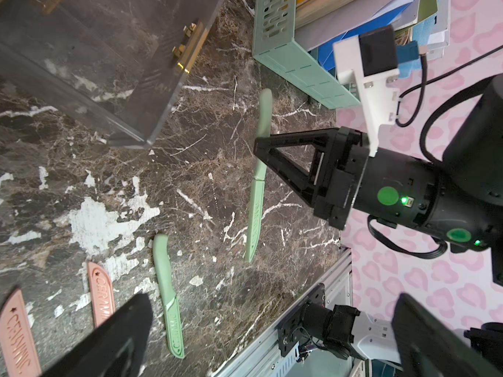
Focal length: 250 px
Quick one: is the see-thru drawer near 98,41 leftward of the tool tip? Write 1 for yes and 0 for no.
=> 1
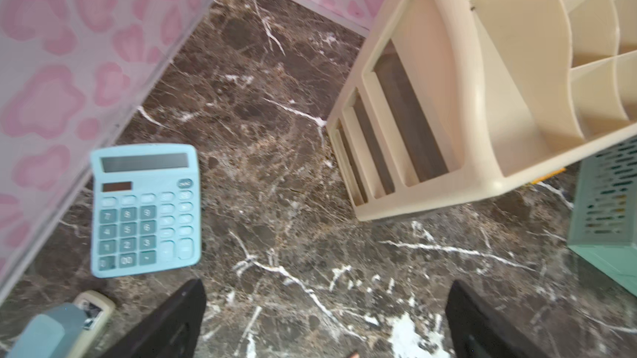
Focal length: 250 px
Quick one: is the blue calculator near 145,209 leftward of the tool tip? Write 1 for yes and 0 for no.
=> 1
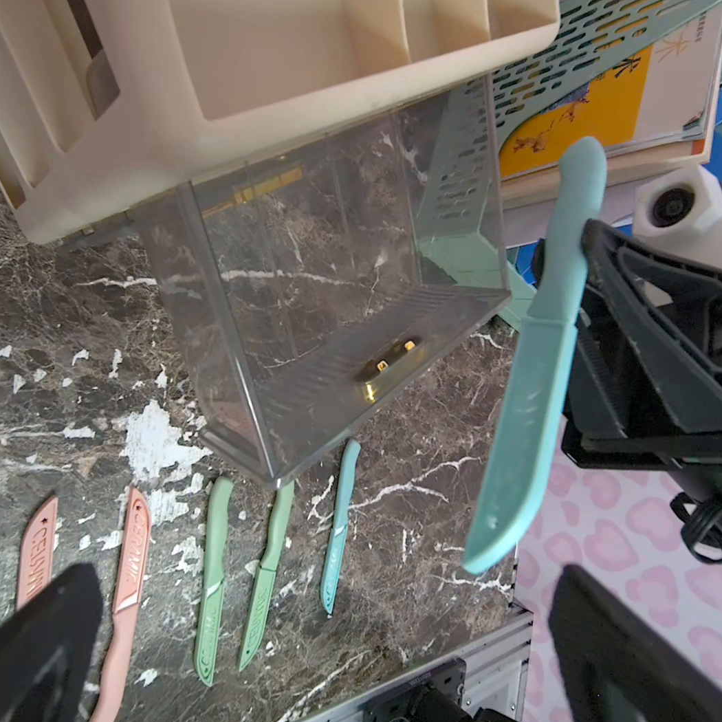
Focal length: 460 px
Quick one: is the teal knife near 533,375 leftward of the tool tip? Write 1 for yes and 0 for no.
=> 0
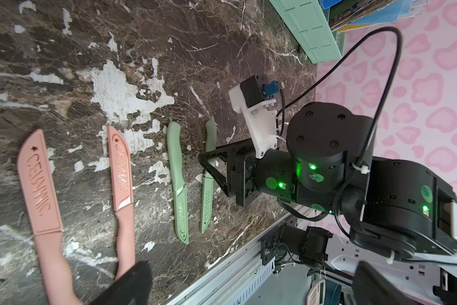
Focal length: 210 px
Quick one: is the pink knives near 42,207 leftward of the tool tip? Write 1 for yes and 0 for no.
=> 1
